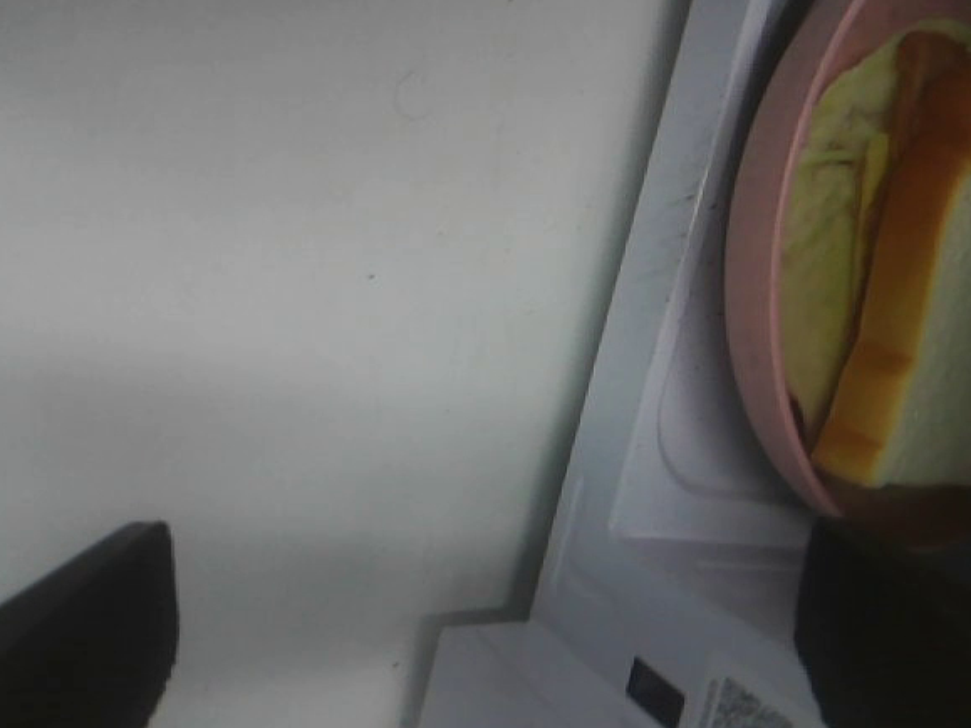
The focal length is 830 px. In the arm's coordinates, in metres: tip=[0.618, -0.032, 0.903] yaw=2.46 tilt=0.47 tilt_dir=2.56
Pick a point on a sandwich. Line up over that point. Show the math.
Sandwich: pixel (943, 329)
Spot straight below the gripper: (242, 321)
Gap right in the image ≈ 0.191 m
Gap up in the image ≈ -0.002 m
Image right, in the arm's axes = (cos(yaw), sin(yaw)) = (cos(2.46), sin(2.46)) = (-0.777, 0.630)
Image up, in the arm's axes = (-sin(yaw), cos(yaw)) = (-0.630, -0.777)
Move = gap right × image right + gap up × image up = 0.191 × (-0.777, 0.630) + (-0.002) × (-0.630, -0.777) = (-0.147, 0.122) m
Target = tip + move = (0.618, -0.032) + (-0.147, 0.122) = (0.471, 0.090) m
Length of the move = √((-0.147)² + 0.122²) = 0.191 m
Already lined up (within 0.02 m)? 0.191 ≥ 0.02, so no
